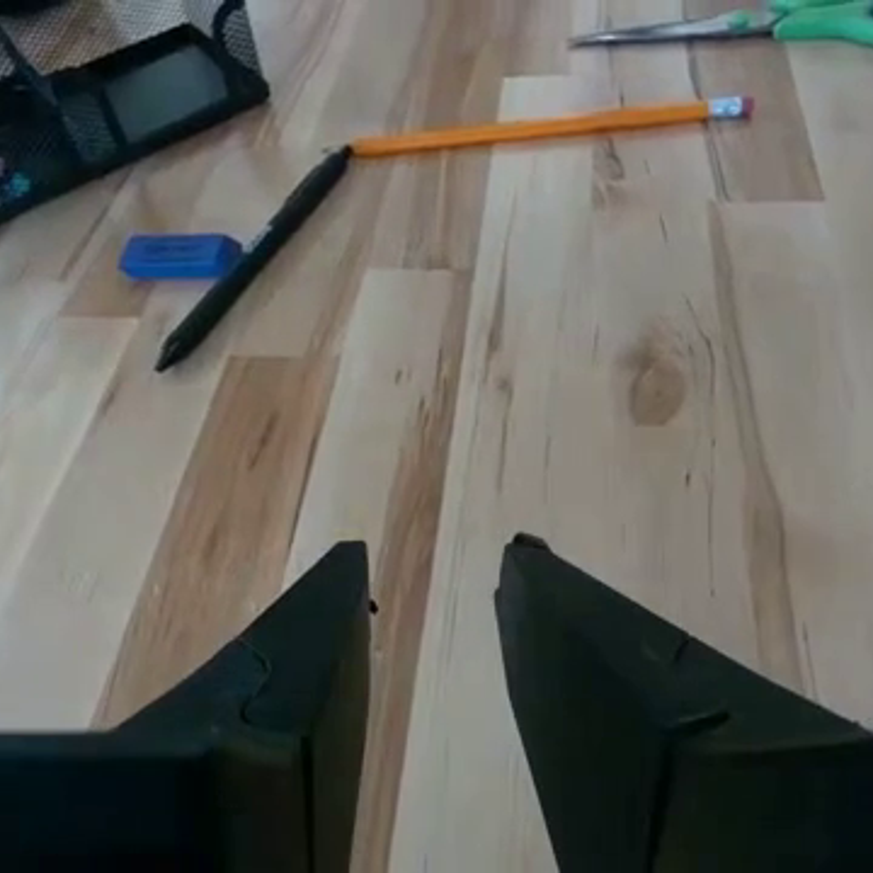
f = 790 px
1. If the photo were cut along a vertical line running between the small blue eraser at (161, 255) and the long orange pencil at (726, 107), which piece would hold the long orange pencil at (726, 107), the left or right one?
right
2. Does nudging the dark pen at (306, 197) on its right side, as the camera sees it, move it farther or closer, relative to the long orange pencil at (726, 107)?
farther
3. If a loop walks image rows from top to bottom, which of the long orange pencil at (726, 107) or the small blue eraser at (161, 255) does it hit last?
the small blue eraser
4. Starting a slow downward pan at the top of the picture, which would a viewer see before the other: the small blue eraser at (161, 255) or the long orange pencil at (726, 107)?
the long orange pencil
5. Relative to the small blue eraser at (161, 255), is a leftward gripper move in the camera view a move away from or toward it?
toward
